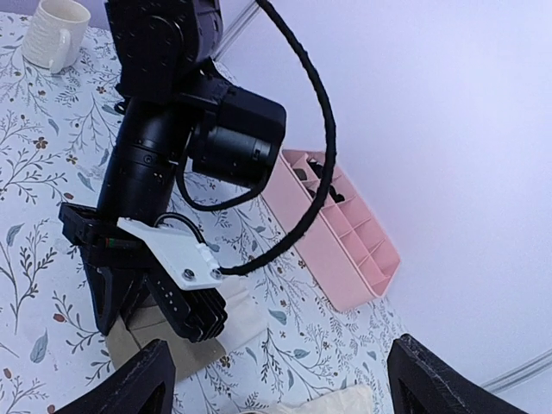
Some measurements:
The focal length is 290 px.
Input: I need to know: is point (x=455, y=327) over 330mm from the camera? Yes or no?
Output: Yes.
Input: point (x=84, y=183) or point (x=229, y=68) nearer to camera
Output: point (x=84, y=183)
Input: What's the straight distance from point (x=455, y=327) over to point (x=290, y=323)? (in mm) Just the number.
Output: 450
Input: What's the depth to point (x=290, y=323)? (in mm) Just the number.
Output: 384
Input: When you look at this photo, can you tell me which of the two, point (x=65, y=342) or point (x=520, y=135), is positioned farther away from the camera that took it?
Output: point (x=520, y=135)
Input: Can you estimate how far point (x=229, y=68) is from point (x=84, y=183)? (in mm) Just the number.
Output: 656
